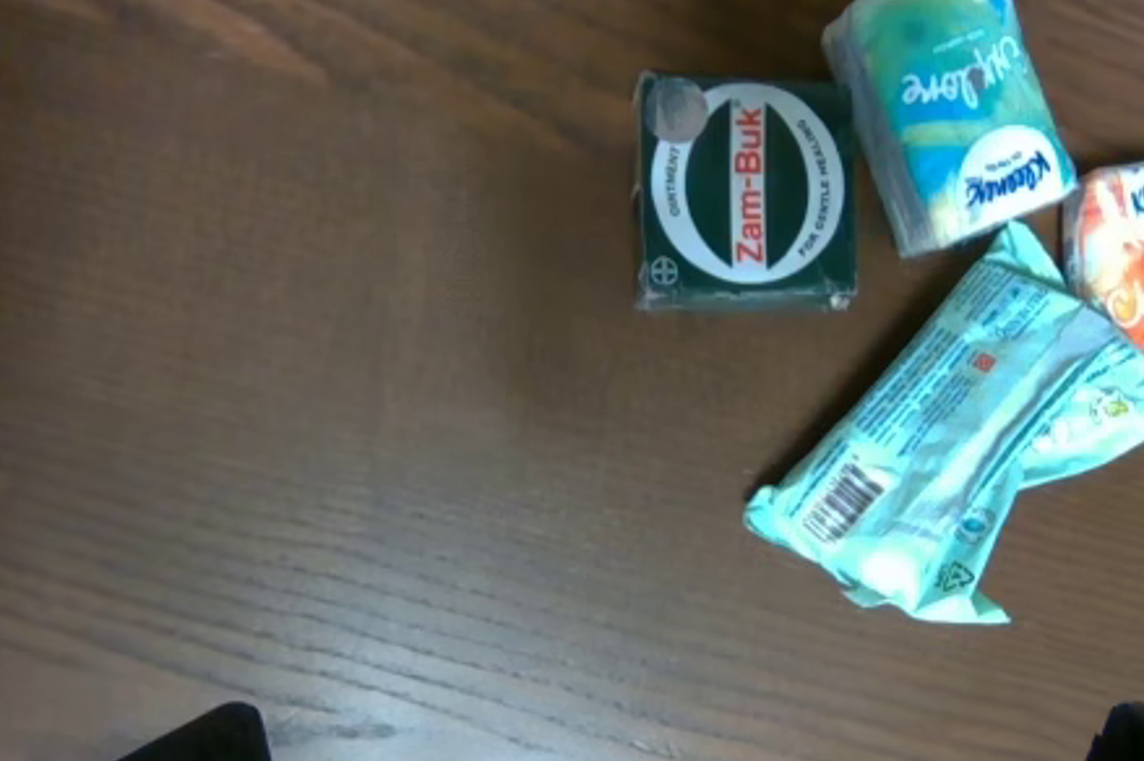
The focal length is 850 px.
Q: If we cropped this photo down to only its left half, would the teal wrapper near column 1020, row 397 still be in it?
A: No.
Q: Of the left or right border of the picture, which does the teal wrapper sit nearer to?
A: Right.
